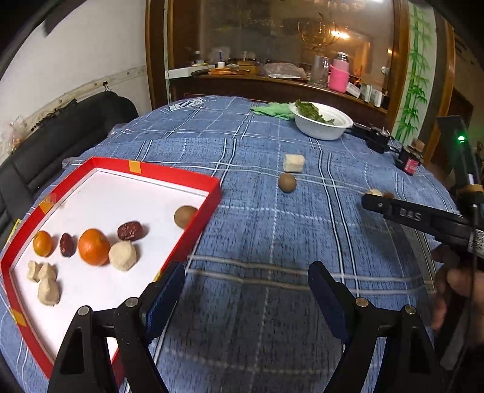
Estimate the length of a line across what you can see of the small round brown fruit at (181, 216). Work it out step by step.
Actual size ≈ 2.2 cm
Edge pixels: (176, 225), (190, 206)
Size in the image = sqrt((190 - 176)^2 + (225 - 206)^2) = 24 px
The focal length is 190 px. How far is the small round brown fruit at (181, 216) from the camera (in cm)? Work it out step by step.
Distance = focal length * actual size / size in the image = 190 * 2.2 / 24 = 17.4 cm
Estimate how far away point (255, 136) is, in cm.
34.5
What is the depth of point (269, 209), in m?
0.20
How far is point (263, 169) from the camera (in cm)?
26.0
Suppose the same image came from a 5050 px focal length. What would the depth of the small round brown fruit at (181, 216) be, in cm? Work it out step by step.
Distance = focal length * actual size / size in the image = 5050 * 2.2 / 24 = 462.9 cm
